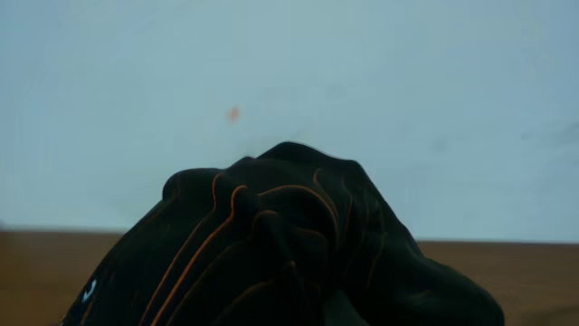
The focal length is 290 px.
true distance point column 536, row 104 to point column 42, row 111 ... 42.9 centimetres
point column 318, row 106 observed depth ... 24.1 centimetres
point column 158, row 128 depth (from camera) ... 27.5 centimetres
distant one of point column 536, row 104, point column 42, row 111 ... Point column 42, row 111
